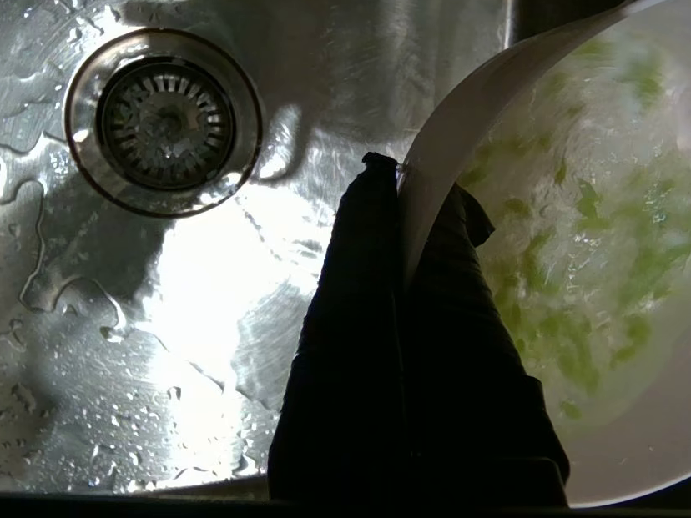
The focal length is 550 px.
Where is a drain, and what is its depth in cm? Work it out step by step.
Position in the image: (161, 99)
Edge pixels: (66, 123), (259, 123)
Span in pixels = 259 - 66 = 193 px
Physical span ~ 11.3 cm
Depth = focal length * physical span / span in pixels = 550 * 11.3 / 193 = 32.2 cm
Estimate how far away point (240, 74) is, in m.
0.34
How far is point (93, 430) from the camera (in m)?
0.37
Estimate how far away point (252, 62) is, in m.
0.33
